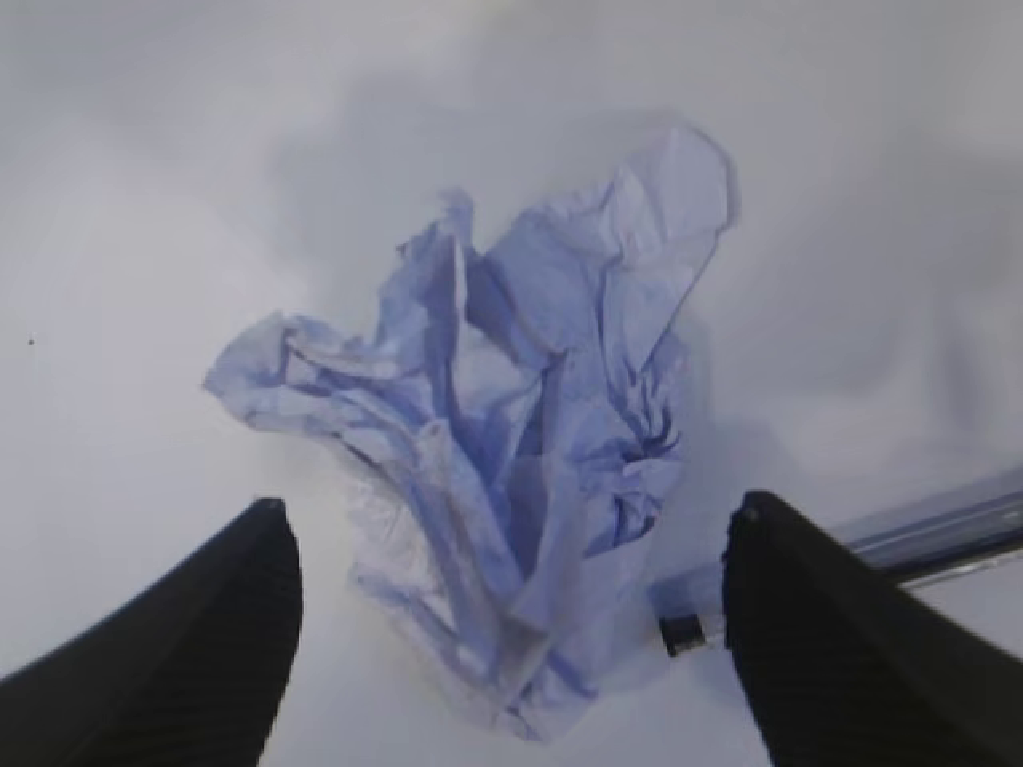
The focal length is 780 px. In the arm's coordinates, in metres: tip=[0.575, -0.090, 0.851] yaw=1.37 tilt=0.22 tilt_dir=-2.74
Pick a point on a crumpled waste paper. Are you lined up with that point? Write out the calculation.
Crumpled waste paper: at (512, 464)
Going straight down, the gripper lands at: (507, 517)
Error right in the picture: about 0.000 m
Error up in the picture: about 0.006 m
Picture right, in the arm's axes = (cos(yaw), sin(yaw)) = (cos(1.37), sin(1.37)) = (0.199, 0.980)
Picture up, in the arm's axes = (-sin(yaw), cos(yaw)) = (-0.980, 0.199)
Move = error right * picture right + error up * picture up = 0.000 * (0.199, 0.980) + 0.006 * (-0.980, 0.199) = (-0.006, 0.001) m
Target = tip + move = (0.575, -0.090) + (-0.006, 0.001) = (0.569, -0.089) m
Distance to move = sqrt((-0.006)^2 + 0.001^2) = 0.006 m
Lined up (within 0.02 m)? 0.006 < 0.02, so yes
